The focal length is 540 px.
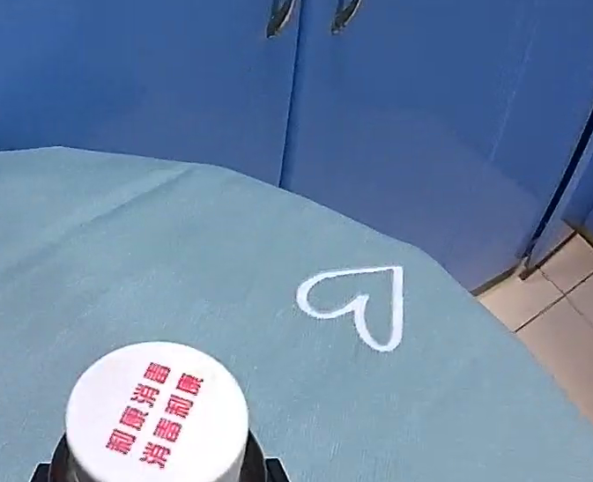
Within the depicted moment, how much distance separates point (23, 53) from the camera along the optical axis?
0.271 m

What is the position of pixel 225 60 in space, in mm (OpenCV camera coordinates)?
(-45, -129, 370)

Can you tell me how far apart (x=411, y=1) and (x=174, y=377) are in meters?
0.452

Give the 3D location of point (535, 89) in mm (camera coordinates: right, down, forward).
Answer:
(344, -220, 693)

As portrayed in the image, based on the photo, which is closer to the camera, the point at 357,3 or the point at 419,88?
the point at 357,3

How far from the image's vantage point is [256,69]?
39.2cm

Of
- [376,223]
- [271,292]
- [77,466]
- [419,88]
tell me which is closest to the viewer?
[77,466]

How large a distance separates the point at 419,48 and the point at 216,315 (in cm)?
39.9

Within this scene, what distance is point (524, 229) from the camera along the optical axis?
102.9cm

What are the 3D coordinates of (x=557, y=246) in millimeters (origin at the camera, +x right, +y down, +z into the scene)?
(660, -14, 1252)

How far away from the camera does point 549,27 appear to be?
61.8cm

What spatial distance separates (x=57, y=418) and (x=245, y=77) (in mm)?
304

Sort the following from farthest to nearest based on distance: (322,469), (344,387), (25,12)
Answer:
(25,12) → (344,387) → (322,469)

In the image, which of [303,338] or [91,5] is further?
[91,5]

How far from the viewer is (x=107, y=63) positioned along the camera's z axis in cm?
31.3

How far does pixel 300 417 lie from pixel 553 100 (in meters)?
0.770

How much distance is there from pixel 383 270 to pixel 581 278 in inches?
48.56

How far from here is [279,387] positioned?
170mm

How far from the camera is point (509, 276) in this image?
3.870 ft

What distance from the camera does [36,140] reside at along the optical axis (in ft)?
1.019

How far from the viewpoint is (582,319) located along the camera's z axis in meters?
1.135

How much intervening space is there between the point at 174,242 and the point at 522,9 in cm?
55.0

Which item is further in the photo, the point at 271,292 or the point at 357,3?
the point at 357,3
